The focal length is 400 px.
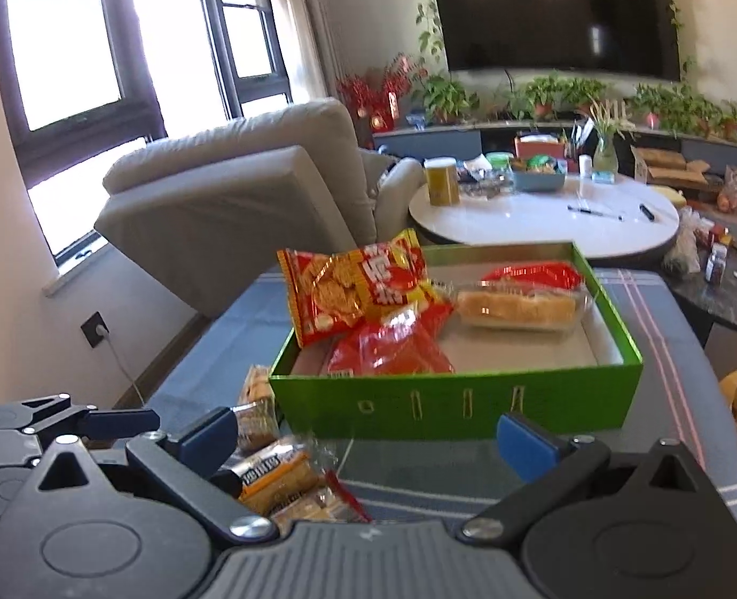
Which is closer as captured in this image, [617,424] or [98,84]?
[617,424]

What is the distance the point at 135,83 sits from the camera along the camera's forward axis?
3.764ft

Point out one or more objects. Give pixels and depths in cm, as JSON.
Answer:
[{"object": "green cardboard box", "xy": [456, 397], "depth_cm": 26.0}]

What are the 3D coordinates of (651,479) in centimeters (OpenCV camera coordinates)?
(5.8, 3.6, 5.9)

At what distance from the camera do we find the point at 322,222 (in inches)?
26.20

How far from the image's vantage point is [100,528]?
4.4 cm

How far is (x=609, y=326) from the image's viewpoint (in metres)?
0.287

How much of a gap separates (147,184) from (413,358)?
2.269 feet

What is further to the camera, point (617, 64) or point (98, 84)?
point (617, 64)

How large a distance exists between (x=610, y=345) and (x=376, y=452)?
210mm

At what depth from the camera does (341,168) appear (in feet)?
2.275

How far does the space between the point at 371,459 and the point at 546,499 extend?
242mm

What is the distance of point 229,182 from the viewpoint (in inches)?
23.57

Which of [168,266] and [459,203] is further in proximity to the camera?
[459,203]

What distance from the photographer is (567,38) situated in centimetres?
181.0

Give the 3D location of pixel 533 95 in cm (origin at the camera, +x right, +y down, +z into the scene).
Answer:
(97.1, -121.6, 197.6)

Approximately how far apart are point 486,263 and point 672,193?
1.671 m

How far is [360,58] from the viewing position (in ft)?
7.443
